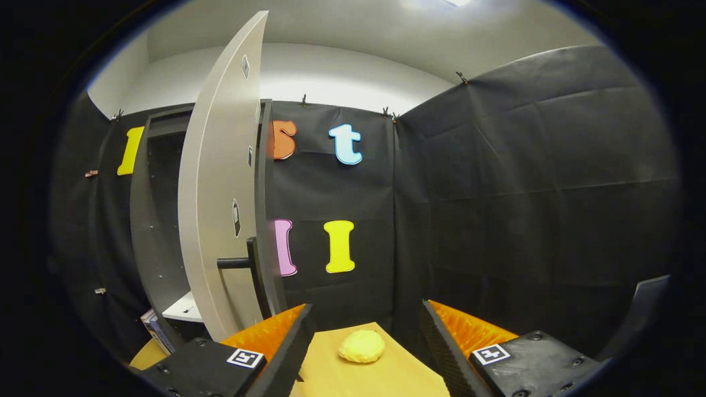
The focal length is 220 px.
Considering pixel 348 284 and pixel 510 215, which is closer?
pixel 510 215

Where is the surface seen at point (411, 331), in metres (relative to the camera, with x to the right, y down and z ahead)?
(0.293, 0.780, 0.868)

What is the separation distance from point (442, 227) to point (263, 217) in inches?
26.41

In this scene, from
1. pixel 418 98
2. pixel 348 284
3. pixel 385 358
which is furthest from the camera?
pixel 418 98

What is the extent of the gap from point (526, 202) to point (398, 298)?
843 millimetres

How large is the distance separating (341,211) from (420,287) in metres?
0.554

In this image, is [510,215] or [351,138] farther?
[351,138]

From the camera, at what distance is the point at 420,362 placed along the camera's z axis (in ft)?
1.401

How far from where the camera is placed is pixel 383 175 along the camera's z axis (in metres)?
1.090

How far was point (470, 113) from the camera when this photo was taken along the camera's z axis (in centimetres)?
65.0

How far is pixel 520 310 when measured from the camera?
0.406 m

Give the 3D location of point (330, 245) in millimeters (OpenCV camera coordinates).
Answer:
(-107, 242, 951)

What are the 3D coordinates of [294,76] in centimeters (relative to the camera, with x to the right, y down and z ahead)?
(-37.7, -86.8, 108.5)

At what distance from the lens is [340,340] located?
630mm

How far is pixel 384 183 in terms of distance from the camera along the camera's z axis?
1.084 metres

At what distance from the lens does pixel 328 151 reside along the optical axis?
99.9cm

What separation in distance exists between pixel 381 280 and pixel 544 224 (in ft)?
2.701

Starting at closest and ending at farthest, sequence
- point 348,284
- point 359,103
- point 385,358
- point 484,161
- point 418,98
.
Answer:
1. point 385,358
2. point 484,161
3. point 348,284
4. point 359,103
5. point 418,98

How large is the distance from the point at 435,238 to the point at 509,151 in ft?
1.602

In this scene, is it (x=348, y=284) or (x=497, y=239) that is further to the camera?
(x=348, y=284)

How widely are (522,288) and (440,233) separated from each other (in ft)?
1.385

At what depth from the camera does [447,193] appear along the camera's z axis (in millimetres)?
775

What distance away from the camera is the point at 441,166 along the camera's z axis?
2.638 feet
